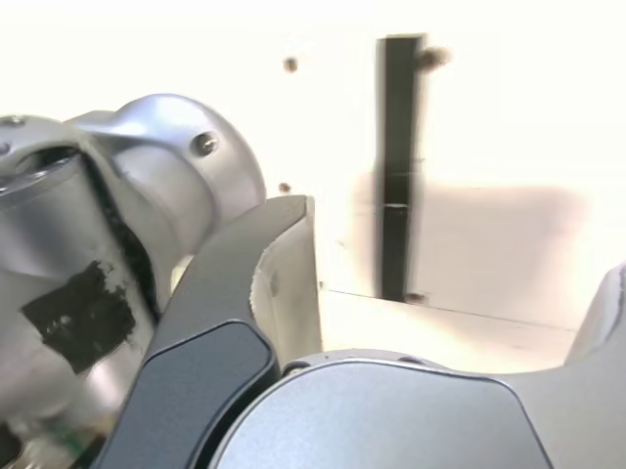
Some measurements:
How far is the strip at (397, 165) from where the picture was taken? Give it in mm. Roughly is fine. Use a full sentence. The distance between the lens and the strip at (397, 165) is 191 millimeters.
So how far away from us is pixel (564, 208) in this picture? Give it in mm. Roughly is fine. Use a full sentence. From where the picture was taken, pixel (564, 208) is about 177 millimeters away.
Can you tell how far pixel (183, 130) is from the camera? Give it in mm. Roughly is fine. Use a full sentence. Looking through the camera, pixel (183, 130) is about 200 millimeters away.
So how far away from us is pixel (496, 203) in this picture? Give it in mm. Roughly is fine. Use a full sentence. The distance between the lens and pixel (496, 203) is 186 millimeters.
